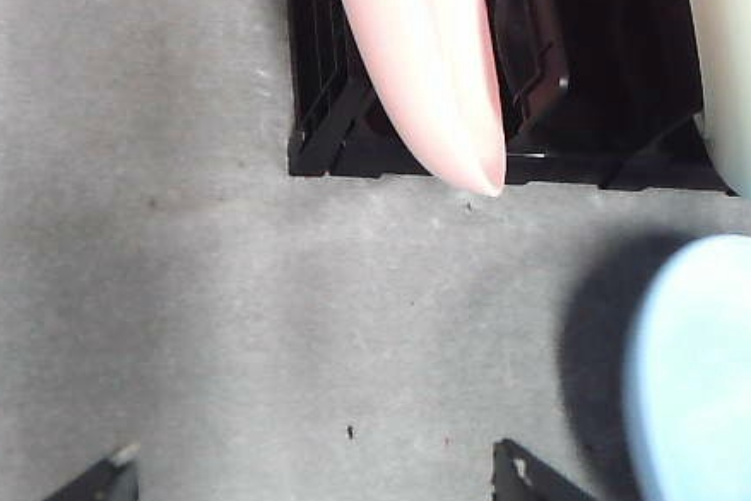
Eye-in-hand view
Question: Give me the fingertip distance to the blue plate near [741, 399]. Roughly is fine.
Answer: Around 0.32 m

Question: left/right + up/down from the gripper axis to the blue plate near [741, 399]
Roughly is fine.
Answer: Right: 0.20 m / down: 0.11 m

